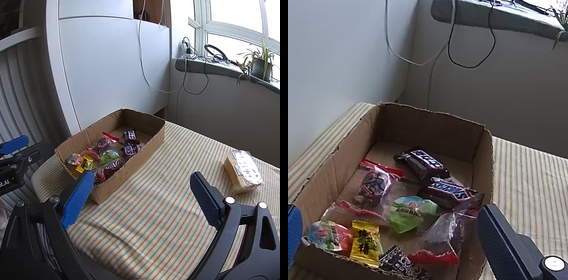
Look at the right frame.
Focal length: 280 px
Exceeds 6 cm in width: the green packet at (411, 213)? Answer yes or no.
No.
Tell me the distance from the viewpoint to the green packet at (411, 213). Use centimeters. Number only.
28.4
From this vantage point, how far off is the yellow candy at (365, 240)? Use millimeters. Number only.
249
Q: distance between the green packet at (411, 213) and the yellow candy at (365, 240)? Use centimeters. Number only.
6.0
